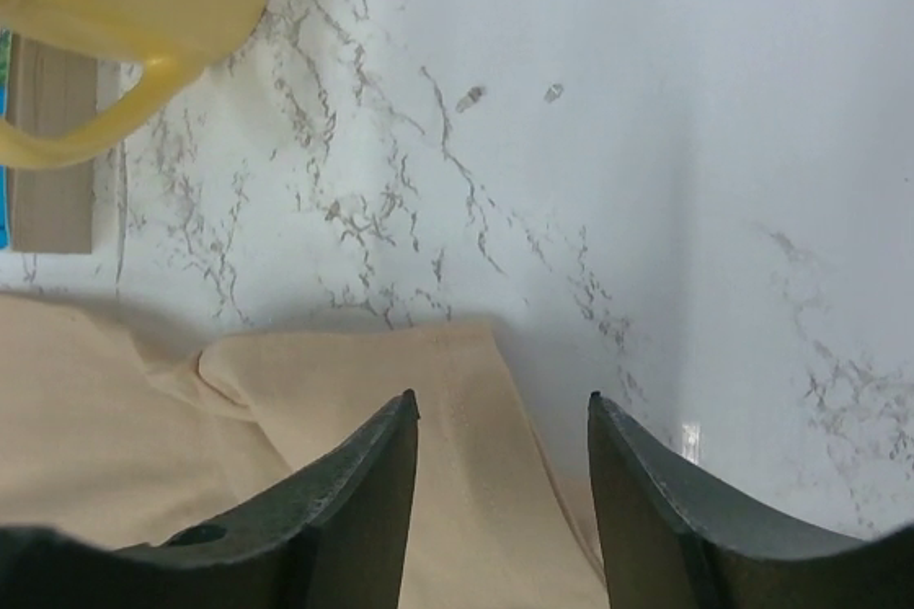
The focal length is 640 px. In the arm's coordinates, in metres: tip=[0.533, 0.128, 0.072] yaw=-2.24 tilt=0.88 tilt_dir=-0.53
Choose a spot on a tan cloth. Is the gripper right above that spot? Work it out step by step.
Tan cloth: pixel (126, 444)
Where the gripper would land: (523, 394)
Gap right in the image ≈ -0.144 m
Gap up in the image ≈ -0.022 m
Image right, in the arm's axes = (cos(yaw), sin(yaw)) = (cos(-2.24), sin(-2.24)) = (-0.620, -0.784)
Image up, in the arm's axes = (-sin(yaw), cos(yaw)) = (0.784, -0.620)
Move = gap right × image right + gap up × image up = -0.144 × (-0.620, -0.784) + (-0.022) × (0.784, -0.620) = (0.072, 0.127) m
Goal = tip + move = (0.533, 0.128) + (0.072, 0.127) = (0.605, 0.255) m
Length of the move = √(0.072² + 0.127²) = 0.146 m
Lined up (within 0.02 m)? 0.146 ≥ 0.02, so no
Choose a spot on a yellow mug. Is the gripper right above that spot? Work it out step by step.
Yellow mug: pixel (165, 2)
Where the gripper would land: (523, 394)
Gap right in the image ≈ -0.091 m
Gap up in the image ≈ 0.107 m
Image right, in the arm's axes = (cos(yaw), sin(yaw)) = (cos(-2.24), sin(-2.24)) = (-0.620, -0.784)
Image up, in the arm's axes = (-sin(yaw), cos(yaw)) = (0.784, -0.620)
Move = gap right × image right + gap up × image up = -0.091 × (-0.620, -0.784) + 0.107 × (0.784, -0.620) = (0.140, 0.005) m
Goal = tip + move = (0.533, 0.128) + (0.140, 0.005) = (0.673, 0.133) m
Length of the move = √(0.140² + 0.005²) = 0.140 m
Lined up (within 0.02 m)? 0.140 ≥ 0.02, so no
